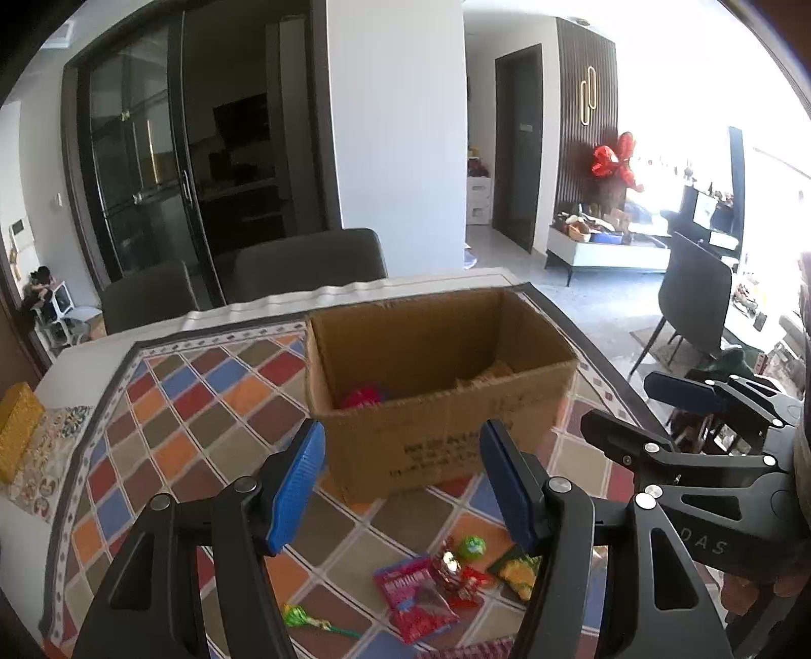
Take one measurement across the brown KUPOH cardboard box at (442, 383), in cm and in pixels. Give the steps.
True size ≈ 19.7 cm
Endpoints: (419, 296), (467, 475)
Size in the image = √((467 - 419)² + (475 - 296)²) = 185 px
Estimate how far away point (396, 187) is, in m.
1.268
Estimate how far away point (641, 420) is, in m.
0.345
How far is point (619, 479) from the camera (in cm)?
28.5
